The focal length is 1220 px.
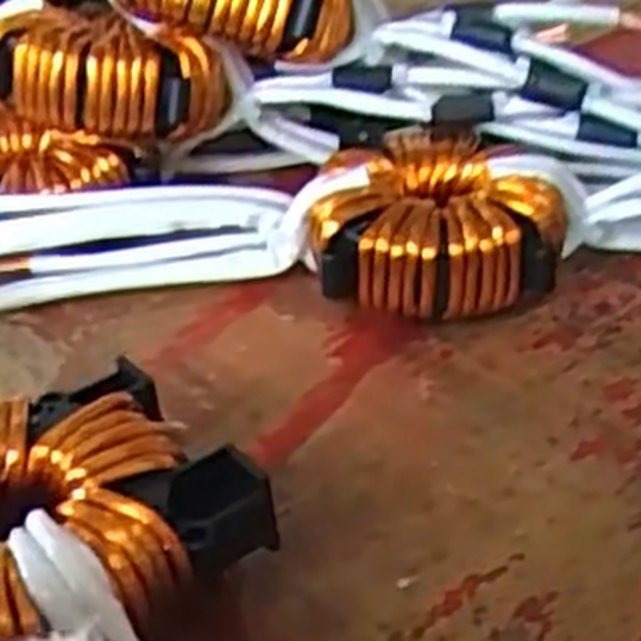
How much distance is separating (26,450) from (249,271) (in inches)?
7.64

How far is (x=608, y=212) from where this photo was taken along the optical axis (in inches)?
22.30

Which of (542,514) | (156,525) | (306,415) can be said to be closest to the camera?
(156,525)

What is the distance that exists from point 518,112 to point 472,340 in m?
0.132

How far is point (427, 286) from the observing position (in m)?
0.538

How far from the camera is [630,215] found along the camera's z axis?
22.34 inches

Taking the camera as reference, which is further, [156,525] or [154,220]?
[154,220]

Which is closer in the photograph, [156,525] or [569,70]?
[156,525]

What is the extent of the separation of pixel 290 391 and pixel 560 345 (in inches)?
4.79

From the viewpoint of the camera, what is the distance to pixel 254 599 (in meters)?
0.418

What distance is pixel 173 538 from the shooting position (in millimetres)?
381

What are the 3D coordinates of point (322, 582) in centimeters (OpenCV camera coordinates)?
(0.1, 9.2, 42.4)

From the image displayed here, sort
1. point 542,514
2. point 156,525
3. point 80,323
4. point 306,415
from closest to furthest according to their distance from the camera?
1. point 156,525
2. point 542,514
3. point 306,415
4. point 80,323

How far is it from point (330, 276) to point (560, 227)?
0.363 feet

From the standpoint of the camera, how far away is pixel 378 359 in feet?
1.763

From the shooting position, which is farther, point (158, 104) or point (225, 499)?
point (158, 104)

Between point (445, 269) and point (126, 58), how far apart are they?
0.192 metres

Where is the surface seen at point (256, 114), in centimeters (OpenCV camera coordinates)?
(-3.3, -10.8, 64.6)

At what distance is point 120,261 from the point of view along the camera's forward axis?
59.3cm

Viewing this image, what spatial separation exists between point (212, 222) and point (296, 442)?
0.135 meters

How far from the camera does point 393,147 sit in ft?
2.006

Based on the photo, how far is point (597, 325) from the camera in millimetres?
546

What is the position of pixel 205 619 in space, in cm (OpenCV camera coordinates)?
(-3.9, 10.2, 41.2)
